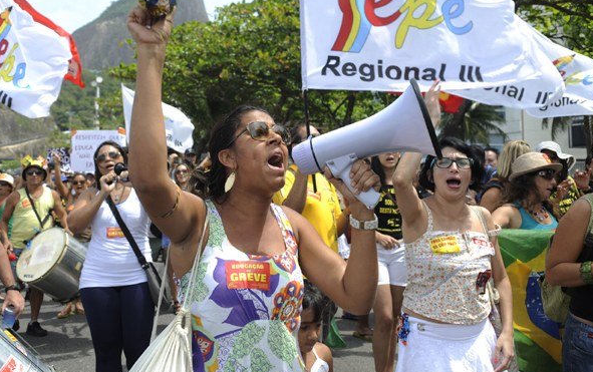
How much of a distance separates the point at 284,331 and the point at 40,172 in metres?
6.52

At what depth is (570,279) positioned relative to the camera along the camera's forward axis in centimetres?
334

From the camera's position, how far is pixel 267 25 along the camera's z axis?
15.2m

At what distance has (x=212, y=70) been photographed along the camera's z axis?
58.7 feet

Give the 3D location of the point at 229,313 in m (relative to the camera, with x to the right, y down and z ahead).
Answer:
(-0.21, 0.40, 2.07)

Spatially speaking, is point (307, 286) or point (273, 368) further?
point (307, 286)

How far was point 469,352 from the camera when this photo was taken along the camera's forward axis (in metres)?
3.34

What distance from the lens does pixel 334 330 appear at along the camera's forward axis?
4.60 m

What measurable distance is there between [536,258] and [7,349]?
316 cm

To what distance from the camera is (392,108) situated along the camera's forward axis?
2.12 m

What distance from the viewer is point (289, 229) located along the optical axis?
238 centimetres

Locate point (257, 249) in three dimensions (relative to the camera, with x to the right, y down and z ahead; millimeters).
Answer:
(-131, 211, 2209)

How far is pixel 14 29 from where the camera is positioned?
7483 mm

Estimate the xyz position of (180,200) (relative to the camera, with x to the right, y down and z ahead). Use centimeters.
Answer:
(-36, 4, 204)

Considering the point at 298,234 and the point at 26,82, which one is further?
the point at 26,82

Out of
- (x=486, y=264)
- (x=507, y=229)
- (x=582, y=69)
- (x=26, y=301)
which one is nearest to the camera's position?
(x=486, y=264)

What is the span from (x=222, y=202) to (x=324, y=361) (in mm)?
1471

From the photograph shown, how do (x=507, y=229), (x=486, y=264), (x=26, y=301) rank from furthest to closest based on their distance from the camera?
(x=26, y=301) > (x=507, y=229) > (x=486, y=264)

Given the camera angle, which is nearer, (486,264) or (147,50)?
(147,50)

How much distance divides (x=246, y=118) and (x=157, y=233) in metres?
3.96

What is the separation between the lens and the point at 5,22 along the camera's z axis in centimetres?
741

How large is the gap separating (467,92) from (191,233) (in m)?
3.14

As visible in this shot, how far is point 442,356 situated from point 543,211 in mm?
1768
